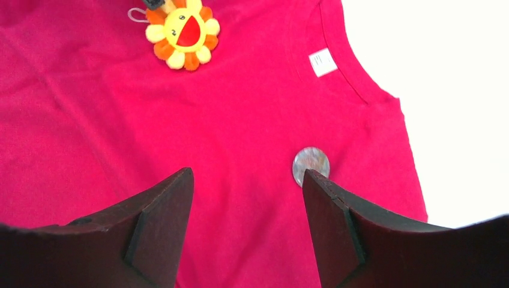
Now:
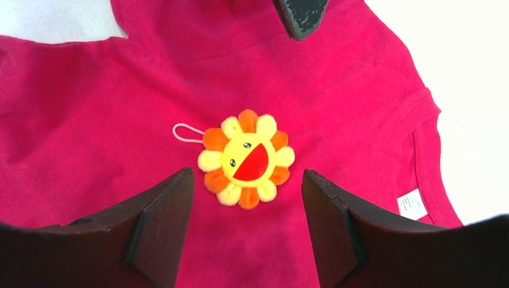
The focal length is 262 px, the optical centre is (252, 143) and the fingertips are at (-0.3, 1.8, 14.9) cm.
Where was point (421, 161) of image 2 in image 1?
[328, 26]
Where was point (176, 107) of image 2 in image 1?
out of view
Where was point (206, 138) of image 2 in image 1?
[149, 14]
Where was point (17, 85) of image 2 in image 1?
out of view
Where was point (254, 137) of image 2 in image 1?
[185, 10]
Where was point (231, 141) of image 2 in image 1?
[169, 15]
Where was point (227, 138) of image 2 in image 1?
[165, 13]
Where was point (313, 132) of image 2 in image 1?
[232, 7]
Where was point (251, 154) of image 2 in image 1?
[186, 25]
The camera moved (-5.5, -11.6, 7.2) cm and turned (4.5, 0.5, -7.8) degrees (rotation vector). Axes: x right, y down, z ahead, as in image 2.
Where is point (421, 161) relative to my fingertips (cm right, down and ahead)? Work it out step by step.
Match in image 1: (328, 26)
Lens distortion: small
Corrected for the turn = (328, 26) rotated by (-4.5, -0.5, 7.8) degrees = (337, 61)
Disparity in y = 61 − 161 = -100 px
Pixels from centre = 61 − 143 = -82 px
Depth = (focal length × move down − pixels from centre × move ahead) / disparity = (262 × (-11.6) − (-82) × 7.2) / (-100) = (-3039.2 − (-590.4)) / (-100) = -2448.8 / (-100) = 24.5 cm
Right of the camera ≈ 16.0 cm
Down from the camera ≈ 1.7 cm
From the fingertips = (right, down, depth) − fingertips = (16.0, 1.7, 24.5) − (-0.3, 1.8, 14.9) = (16.3, -0.1, 9.6) cm
Is that point where the fingertips would close? no
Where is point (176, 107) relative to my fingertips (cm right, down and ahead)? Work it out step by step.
Match in image 1: out of view, so can't triangulate
Depth by eye ≈ 19.6 cm
Right of the camera = (x − centre x) × depth / focal length = (176 − 252) × 19.6 / 262 = -5.7 cm
Down from the camera = (y − centre y) × depth / focal length = (107 − 143) × 19.6 / 262 = -2.7 cm
From the fingertips = (right, down, depth) − fingertips = (-5.7, -2.7, 19.6) − (-0.3, 1.8, 14.9) = (-5.4, -4.5, 4.7) cm
Is that point where the fingertips would close? no
